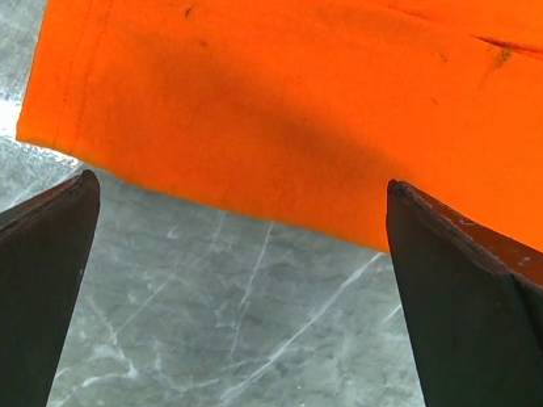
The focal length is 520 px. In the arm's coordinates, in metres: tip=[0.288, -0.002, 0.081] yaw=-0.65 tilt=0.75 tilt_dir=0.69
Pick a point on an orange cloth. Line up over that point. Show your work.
Orange cloth: pixel (310, 8)
Going straight down, the gripper lands at: (213, 146)
Gap right in the image ~ 0.038 m
Gap up in the image ~ 0.057 m
Image right, in the arm's axes = (cos(yaw), sin(yaw)) = (cos(-0.65), sin(-0.65)) = (0.796, -0.605)
Image up, in the arm's axes = (-sin(yaw), cos(yaw)) = (0.605, 0.796)
Move = gap right * image right + gap up * image up = 0.038 * (0.796, -0.605) + 0.057 * (0.605, 0.796) = (0.065, 0.022) m
New position = tip + move = (0.288, -0.002) + (0.065, 0.022) = (0.353, 0.020) m
Length of the move = sqrt(0.065**2 + 0.022**2) = 0.069 m
Lined up before the move (within 0.02 m)? 0.069 >= 0.02, so no
